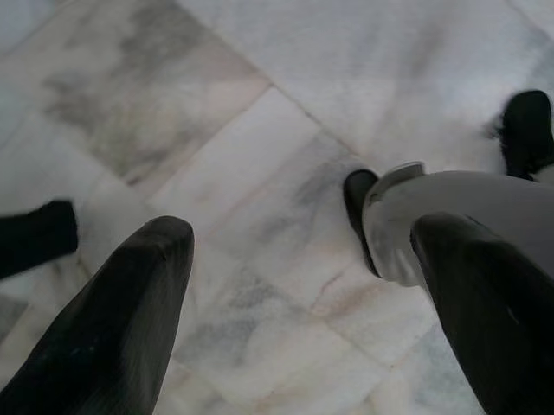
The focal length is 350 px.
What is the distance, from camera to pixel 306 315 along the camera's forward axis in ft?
2.130

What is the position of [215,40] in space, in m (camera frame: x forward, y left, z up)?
(0.574, 0.118, 0.273)

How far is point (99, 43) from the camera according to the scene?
59.0cm

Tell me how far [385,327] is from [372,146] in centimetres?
32.9

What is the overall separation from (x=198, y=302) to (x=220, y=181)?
234 mm

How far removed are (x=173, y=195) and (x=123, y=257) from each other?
58.4 cm

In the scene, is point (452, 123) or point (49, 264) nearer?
point (452, 123)

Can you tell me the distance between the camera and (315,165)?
600mm

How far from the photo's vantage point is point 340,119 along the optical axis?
0.583 m

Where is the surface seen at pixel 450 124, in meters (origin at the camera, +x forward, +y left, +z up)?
(0.574, -0.266, 0.133)

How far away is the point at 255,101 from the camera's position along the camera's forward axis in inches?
23.11

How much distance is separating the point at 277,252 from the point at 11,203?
1.698 ft

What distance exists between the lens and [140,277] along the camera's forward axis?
65 millimetres

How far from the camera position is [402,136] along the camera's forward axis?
1.908ft

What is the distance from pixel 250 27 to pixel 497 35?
38.3 centimetres

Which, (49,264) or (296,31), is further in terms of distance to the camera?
(49,264)

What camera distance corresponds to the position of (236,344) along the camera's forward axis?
2.196 ft

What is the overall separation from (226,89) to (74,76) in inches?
10.66

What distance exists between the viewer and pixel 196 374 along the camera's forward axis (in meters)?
0.689

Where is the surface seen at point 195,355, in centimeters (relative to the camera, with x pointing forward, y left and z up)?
(68.1, 17.9, -29.1)
